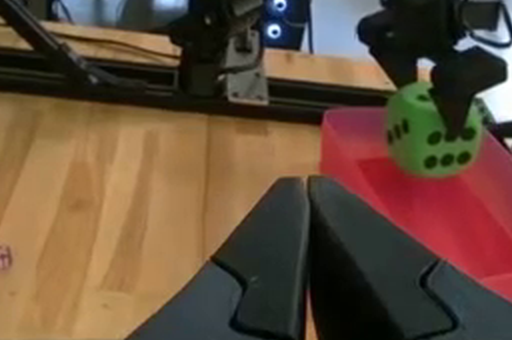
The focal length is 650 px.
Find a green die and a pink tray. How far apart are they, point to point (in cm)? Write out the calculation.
Green die: pixel (431, 153), depth ≈ 66.1 cm
Pink tray: pixel (485, 217), depth ≈ 70.7 cm
Gap across the image ≈ 10.3 cm
Depth gap = 70.7 − 66.1 = 4.6 cm
Distance = √(gap across the image² + depth gap²) = √(10.3² + 4.6²) = 11.3 cm
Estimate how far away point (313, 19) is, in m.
3.072
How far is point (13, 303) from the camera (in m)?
0.522
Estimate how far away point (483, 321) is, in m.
0.060
